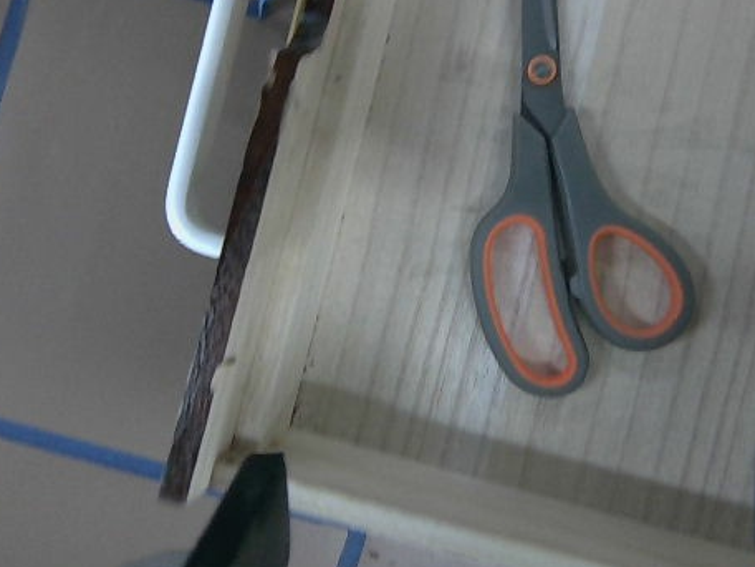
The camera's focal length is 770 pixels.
How close are the fingertips to the scissors, distance-wise in cm? Answer: 14.2 centimeters.
